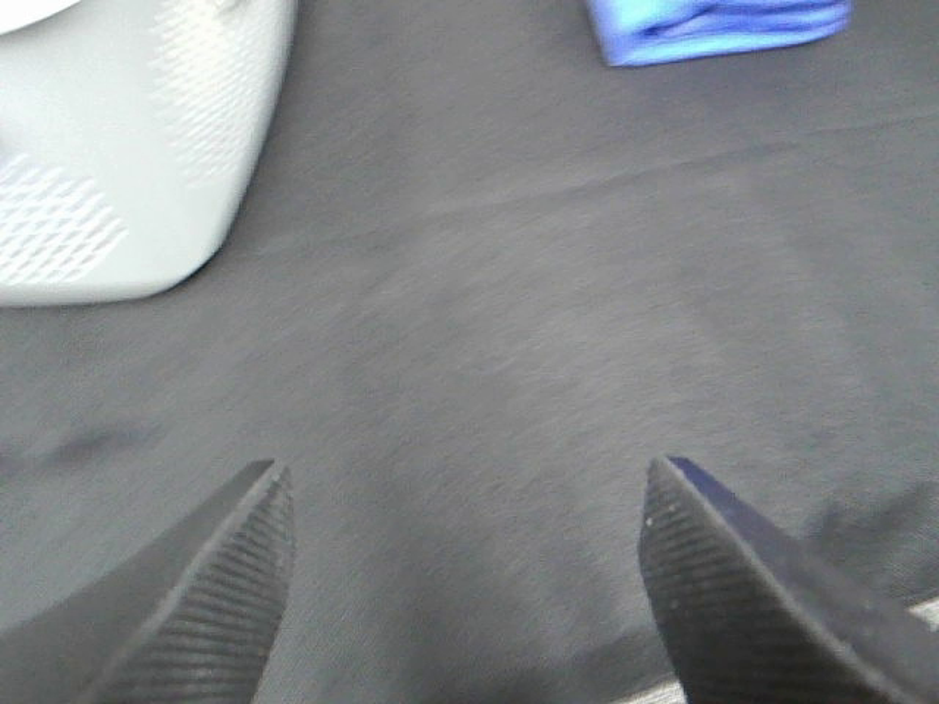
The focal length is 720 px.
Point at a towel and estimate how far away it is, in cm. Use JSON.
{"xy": [719, 30], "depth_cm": 51.5}
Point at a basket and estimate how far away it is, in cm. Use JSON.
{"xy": [134, 147], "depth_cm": 33.3}
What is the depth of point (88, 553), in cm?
34.4
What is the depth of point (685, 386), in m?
0.395
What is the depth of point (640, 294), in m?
0.426
